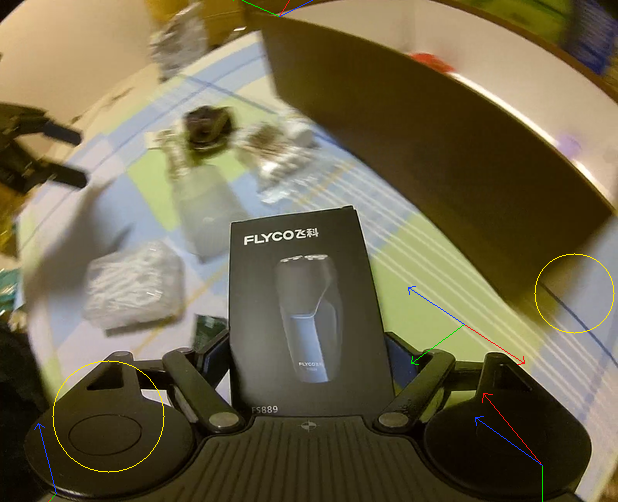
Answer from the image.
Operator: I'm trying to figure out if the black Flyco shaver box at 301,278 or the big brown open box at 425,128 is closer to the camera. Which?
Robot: The black Flyco shaver box
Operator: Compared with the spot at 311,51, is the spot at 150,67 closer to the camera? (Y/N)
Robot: N
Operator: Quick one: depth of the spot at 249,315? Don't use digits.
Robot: Twelve centimetres
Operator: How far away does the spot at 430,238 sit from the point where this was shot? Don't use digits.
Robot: Twenty centimetres
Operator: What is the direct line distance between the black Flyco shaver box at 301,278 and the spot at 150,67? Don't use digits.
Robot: One hundred seventy-six centimetres
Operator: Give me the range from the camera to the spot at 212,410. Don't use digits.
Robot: Six centimetres
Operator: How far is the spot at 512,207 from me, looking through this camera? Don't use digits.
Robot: Twelve centimetres
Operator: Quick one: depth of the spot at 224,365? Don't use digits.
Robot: Eleven centimetres
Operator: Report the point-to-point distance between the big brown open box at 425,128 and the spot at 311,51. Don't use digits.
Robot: Twelve centimetres
